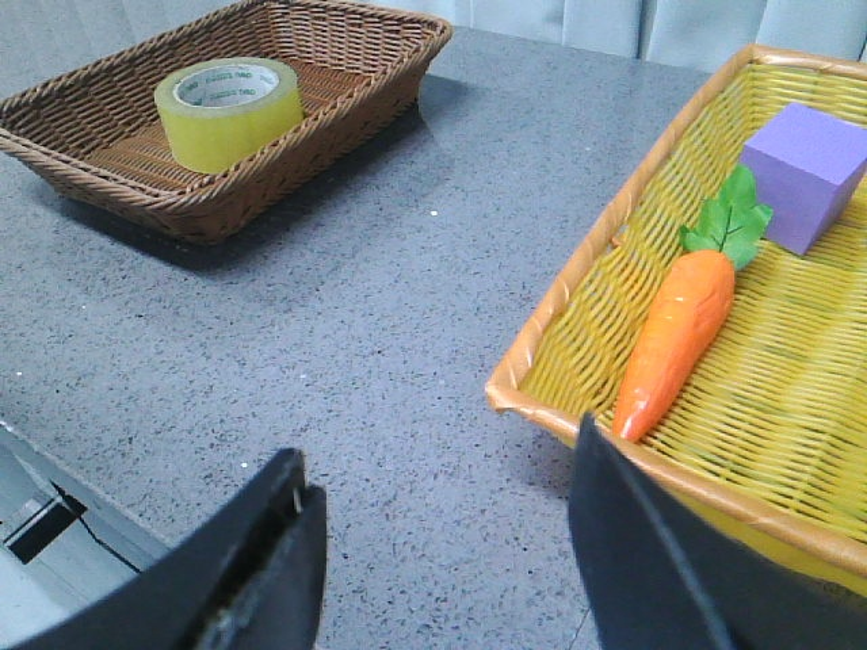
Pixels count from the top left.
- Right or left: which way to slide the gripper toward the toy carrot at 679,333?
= right
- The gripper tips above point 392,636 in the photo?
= yes
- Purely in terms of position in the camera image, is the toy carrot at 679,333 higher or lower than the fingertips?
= higher
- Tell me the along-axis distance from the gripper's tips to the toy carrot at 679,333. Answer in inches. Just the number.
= 9
